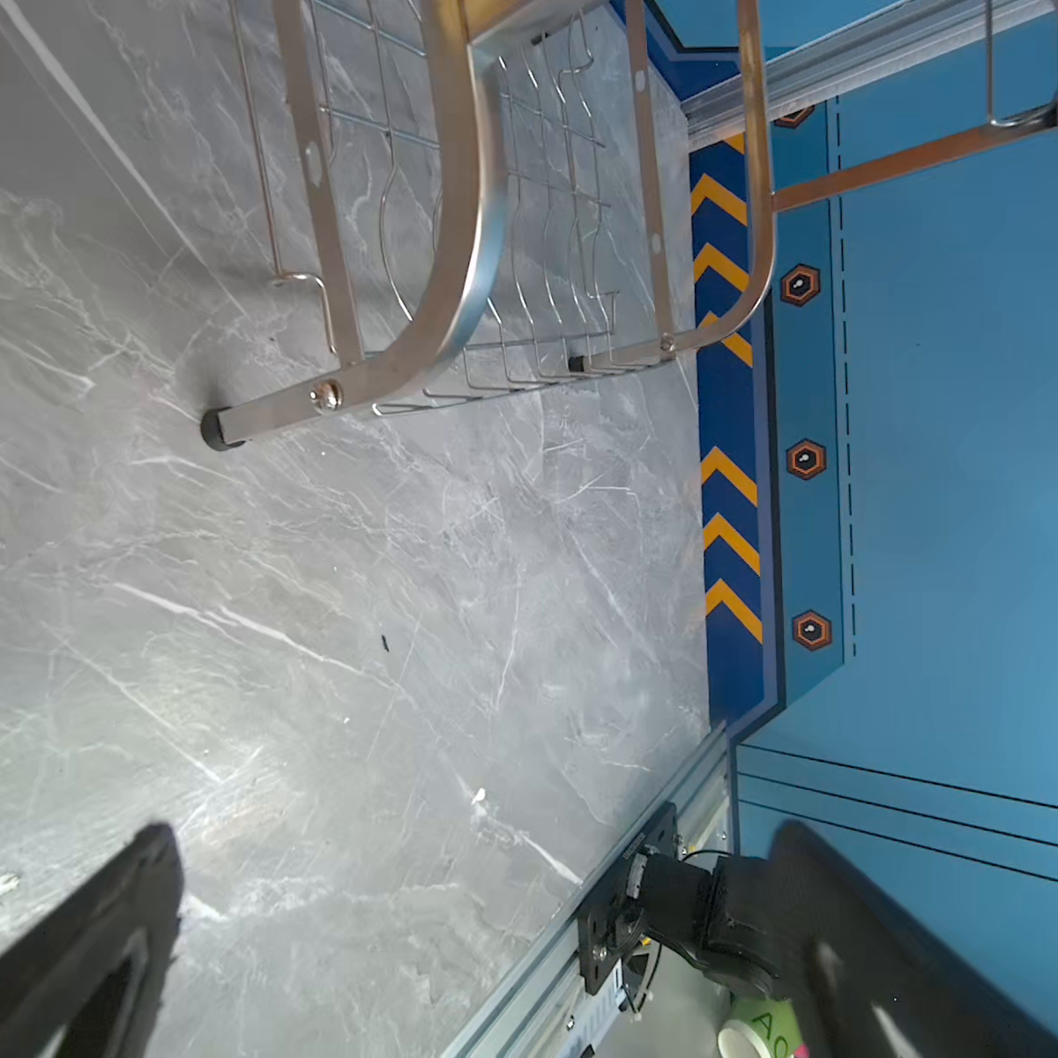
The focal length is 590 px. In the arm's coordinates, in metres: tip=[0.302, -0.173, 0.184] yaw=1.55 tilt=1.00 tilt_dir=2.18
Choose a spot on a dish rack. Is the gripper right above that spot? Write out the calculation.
Dish rack: pixel (513, 317)
Where the gripper would land: (67, 701)
Error right in the image ≈ 0.259 m
Error up in the image ≈ 0.200 m
Image right, in the arm's axes = (cos(yaw), sin(yaw)) = (cos(1.55), sin(1.55)) = (0.021, 1.000)
Image up, in the arm's axes = (-sin(yaw), cos(yaw)) = (-1.000, 0.021)
Move = error right × image right + error up × image up = 0.259 × (0.021, 1.000) + 0.200 × (-1.000, 0.021) = (-0.195, 0.263) m
New position = tip + move = (0.302, -0.173) + (-0.195, 0.263) = (0.107, 0.090) m
Length of the move = √((-0.195)² + 0.263²) = 0.327 m
Lined up (within 0.02 m)? 0.327 ≥ 0.02, so no
